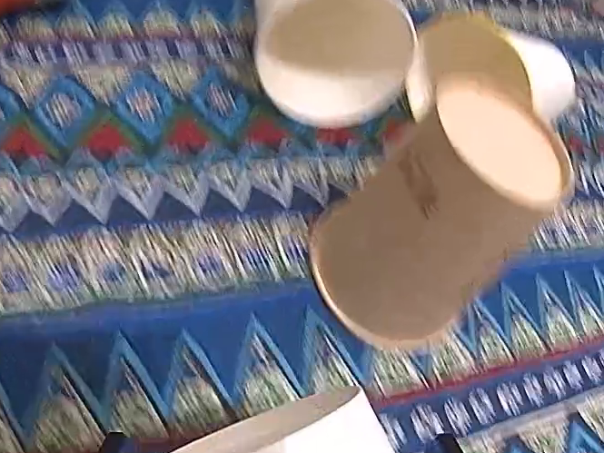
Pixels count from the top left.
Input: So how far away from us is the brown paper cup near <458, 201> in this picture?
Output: 6.0 inches
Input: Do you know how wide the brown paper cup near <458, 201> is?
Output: 2.0 inches
